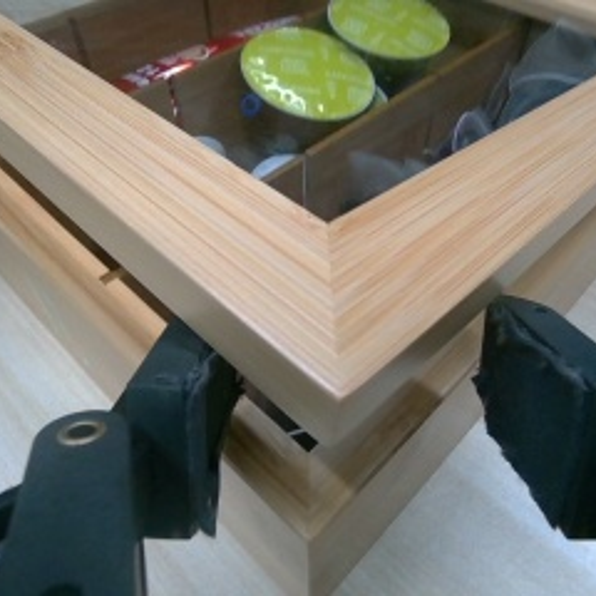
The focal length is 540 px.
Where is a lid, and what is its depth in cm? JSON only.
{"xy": [306, 75], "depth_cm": 20.6}
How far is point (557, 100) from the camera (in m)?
0.14
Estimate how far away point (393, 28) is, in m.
0.23
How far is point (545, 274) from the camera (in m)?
0.14
